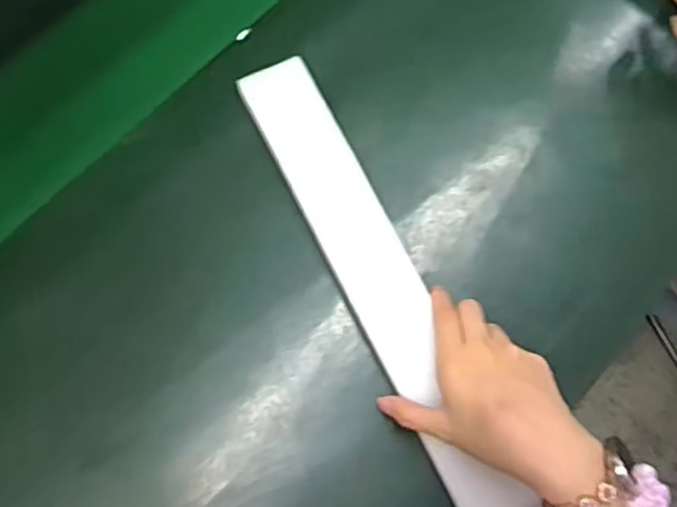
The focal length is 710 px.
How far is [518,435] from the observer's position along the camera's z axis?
1.326 ft

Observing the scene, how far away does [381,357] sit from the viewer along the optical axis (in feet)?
1.607

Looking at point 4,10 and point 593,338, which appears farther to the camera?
point 4,10

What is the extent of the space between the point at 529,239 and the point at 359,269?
135 mm

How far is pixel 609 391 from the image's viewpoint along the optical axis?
1150 millimetres

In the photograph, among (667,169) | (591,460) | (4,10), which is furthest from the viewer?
(4,10)

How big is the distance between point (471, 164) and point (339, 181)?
114mm

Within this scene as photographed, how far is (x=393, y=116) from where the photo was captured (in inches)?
23.77

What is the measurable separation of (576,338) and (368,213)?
0.179 m

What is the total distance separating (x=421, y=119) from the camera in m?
0.606

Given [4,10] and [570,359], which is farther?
[4,10]

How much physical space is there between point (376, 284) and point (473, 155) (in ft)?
0.499

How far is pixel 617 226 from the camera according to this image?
53.2cm

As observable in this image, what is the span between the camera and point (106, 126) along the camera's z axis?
53.3cm

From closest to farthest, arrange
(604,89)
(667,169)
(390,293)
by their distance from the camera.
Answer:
(390,293) → (667,169) → (604,89)

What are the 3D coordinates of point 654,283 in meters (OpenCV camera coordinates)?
(0.237, 0.022, 0.527)

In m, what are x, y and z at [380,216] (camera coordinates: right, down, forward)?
(0.032, -0.027, 0.523)

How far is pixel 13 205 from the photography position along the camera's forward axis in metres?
0.507

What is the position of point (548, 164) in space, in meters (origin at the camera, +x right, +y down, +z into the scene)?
(0.167, -0.071, 0.563)

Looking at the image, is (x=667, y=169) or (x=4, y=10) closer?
(x=667, y=169)

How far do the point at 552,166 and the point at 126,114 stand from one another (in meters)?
0.334

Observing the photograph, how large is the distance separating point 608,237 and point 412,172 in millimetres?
158

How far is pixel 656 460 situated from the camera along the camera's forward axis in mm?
1111
